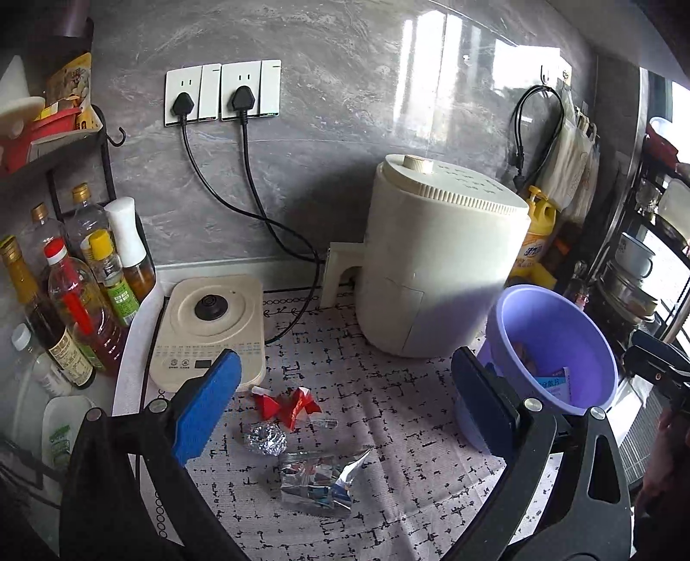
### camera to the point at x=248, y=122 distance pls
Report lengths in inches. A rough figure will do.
Around 13 inches.

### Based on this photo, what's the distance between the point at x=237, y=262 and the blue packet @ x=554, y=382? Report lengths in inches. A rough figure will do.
Around 21 inches.

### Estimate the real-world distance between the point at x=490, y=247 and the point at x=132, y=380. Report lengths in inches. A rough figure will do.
Around 20 inches.

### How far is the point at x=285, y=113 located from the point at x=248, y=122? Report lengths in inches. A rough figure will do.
Around 2 inches.

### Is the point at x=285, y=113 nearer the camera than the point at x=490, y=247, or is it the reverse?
The point at x=490, y=247.

